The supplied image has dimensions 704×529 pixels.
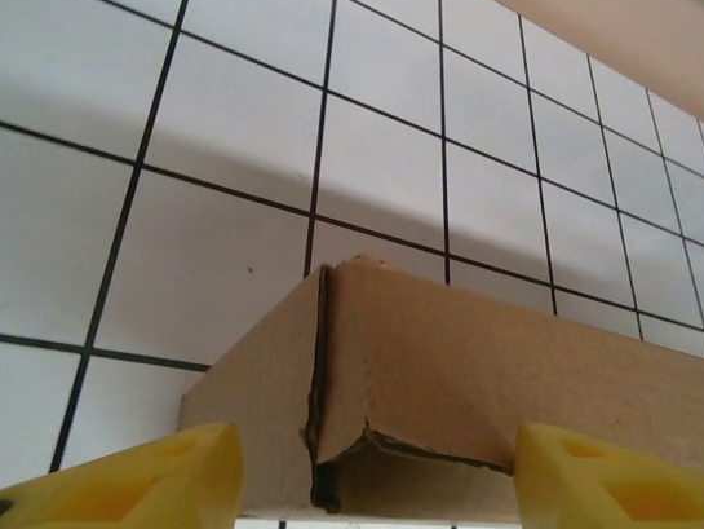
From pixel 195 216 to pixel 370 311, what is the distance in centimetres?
19.0

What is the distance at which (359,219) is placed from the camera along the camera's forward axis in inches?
12.85

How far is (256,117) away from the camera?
0.318m

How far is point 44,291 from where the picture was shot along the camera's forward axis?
0.231 m

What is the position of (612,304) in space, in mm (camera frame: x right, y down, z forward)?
(217, 33, 416)

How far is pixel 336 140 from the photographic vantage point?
340mm

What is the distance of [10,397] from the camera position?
8.35 inches

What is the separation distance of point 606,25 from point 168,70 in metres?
0.466

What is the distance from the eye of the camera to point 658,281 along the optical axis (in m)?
0.458

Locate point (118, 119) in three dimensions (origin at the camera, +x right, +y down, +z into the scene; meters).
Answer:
(-0.125, -0.077, 0.276)

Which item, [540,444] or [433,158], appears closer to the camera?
[540,444]

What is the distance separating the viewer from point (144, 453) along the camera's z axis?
0.261ft

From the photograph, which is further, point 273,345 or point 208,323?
point 208,323

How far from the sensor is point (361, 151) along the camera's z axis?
1.138 ft

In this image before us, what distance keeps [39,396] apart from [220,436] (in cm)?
17.3

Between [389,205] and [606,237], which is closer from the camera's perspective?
[389,205]

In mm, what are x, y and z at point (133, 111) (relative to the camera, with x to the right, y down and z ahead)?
(-119, -83, 282)

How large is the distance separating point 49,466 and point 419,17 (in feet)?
1.341

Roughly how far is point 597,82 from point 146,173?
48.2 cm

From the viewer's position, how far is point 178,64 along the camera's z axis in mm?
305

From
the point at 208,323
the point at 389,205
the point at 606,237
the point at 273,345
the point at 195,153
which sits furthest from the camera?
the point at 606,237

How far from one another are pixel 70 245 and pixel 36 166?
43 mm

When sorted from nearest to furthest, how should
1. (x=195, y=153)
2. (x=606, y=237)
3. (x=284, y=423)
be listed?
(x=284, y=423)
(x=195, y=153)
(x=606, y=237)
